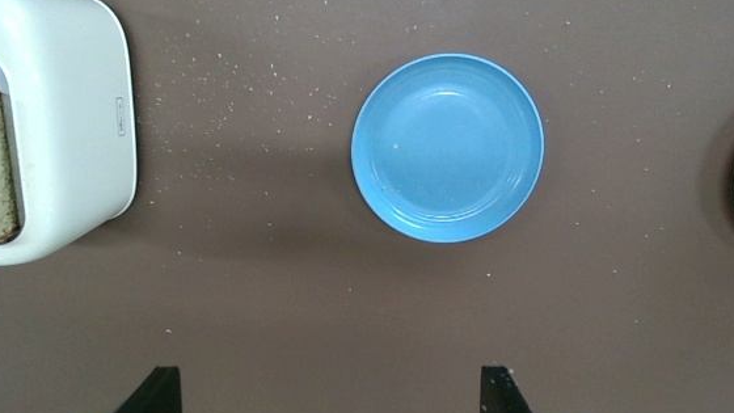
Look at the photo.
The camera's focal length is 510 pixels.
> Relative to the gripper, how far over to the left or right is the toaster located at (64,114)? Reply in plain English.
Compared with the fingertips, the toaster located at (64,114) sits off to the side by 228 mm left.
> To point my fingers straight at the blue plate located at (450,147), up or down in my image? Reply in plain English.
From the wrist cam's viewpoint, getting the tool on the blue plate located at (450,147) means going up.
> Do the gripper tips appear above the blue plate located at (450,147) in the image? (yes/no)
No.
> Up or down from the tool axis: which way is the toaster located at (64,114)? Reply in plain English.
In the tool frame, the vertical direction toward the toaster located at (64,114) is up.
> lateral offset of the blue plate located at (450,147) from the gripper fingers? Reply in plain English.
In the left-right direction, the blue plate located at (450,147) is displaced from the claw by 100 mm right.
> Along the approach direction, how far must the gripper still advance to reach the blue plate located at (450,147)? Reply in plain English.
The approach-axis offset between the TCP and the blue plate located at (450,147) is 382 mm.
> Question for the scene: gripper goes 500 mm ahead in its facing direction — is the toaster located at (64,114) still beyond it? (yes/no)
No.
